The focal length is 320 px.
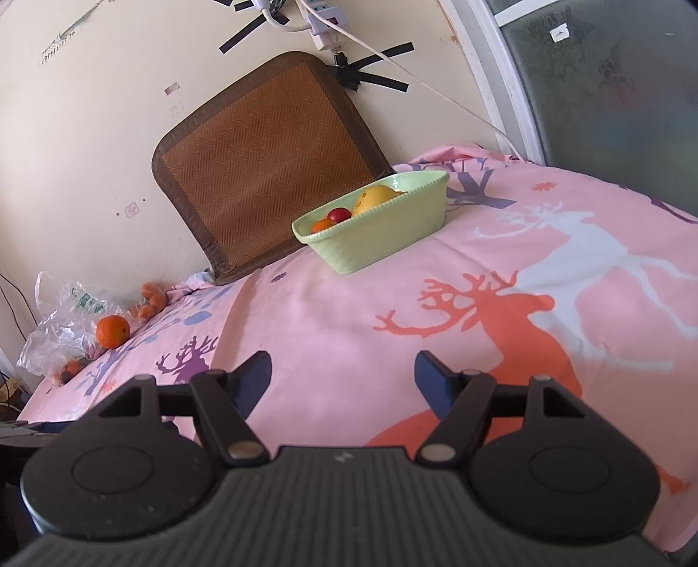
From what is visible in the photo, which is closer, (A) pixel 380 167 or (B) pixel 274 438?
(B) pixel 274 438

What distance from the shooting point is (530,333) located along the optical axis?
16.1 cm

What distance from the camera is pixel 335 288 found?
0.32 m

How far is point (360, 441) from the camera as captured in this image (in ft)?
0.52

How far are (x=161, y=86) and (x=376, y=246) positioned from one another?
1.817 ft

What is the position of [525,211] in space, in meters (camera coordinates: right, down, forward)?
(0.186, -0.069, 0.287)

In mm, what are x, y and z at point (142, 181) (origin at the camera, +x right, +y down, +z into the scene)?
(-408, -201, 561)

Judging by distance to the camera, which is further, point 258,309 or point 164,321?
point 164,321

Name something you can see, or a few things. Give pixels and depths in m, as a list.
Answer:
- white power strip (325, 17): 0.420 m

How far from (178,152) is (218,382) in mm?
591

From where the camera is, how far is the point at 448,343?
0.614 feet

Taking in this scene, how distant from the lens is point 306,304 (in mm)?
310

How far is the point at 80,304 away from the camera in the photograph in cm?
53.4

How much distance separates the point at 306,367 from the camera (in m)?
0.23

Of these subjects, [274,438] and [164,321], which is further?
[164,321]

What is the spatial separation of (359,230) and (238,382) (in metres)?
0.23

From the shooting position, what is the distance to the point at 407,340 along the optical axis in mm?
207

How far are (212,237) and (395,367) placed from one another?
20.75 inches
